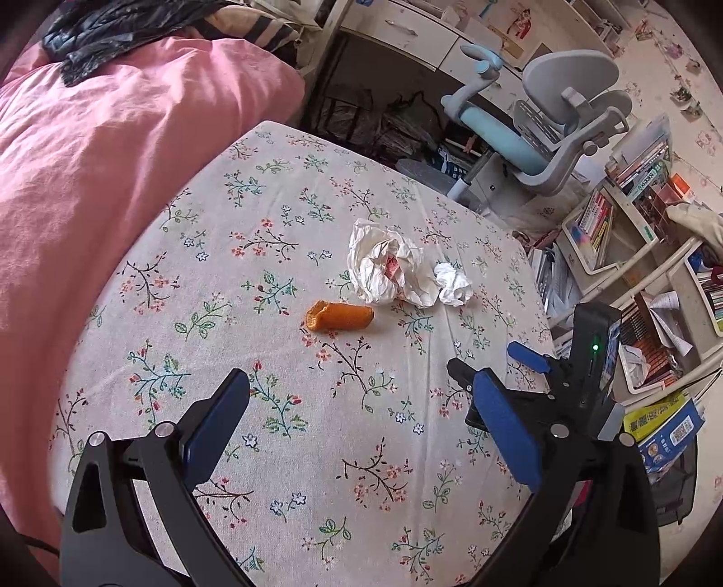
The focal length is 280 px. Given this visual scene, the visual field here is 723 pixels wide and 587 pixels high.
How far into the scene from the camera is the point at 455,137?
139.8 centimetres

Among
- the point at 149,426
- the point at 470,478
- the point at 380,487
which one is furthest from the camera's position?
the point at 470,478

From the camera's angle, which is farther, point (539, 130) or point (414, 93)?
point (414, 93)

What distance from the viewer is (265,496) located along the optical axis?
12.7 cm

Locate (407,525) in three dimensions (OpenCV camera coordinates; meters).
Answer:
(0.034, 0.164, 0.144)

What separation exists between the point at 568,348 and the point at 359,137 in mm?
1308

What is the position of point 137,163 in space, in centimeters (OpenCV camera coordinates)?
(-21.0, -12.3, 17.8)

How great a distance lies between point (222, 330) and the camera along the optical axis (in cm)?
17.3

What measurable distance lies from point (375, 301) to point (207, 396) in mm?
141

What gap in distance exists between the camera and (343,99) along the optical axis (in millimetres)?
1154

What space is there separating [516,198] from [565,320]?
49.0 cm

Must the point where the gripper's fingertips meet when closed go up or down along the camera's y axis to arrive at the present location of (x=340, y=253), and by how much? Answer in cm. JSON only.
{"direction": "up", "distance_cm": 7.3}

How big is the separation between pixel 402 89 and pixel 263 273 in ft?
5.170

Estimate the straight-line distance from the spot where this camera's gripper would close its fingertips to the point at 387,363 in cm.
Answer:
9.1

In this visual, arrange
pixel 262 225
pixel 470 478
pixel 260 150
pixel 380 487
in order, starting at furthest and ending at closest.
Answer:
pixel 260 150 > pixel 262 225 > pixel 470 478 > pixel 380 487

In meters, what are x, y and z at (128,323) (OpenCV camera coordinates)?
(-0.156, 0.020, 0.140)

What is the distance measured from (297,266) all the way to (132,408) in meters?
0.170

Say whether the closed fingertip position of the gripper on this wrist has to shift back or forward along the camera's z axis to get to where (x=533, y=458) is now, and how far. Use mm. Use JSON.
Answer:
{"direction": "back", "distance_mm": 72}

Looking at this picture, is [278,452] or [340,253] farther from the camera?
[340,253]

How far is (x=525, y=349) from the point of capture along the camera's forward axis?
0.266 meters

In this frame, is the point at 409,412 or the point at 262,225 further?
the point at 262,225

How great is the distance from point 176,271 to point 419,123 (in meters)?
1.526

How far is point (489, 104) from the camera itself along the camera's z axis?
883 mm

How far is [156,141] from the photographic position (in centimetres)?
19.0

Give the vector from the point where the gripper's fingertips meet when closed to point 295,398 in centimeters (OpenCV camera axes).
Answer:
(-4.2, 3.4, 4.1)

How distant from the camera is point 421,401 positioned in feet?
0.686

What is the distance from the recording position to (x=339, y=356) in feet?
0.666
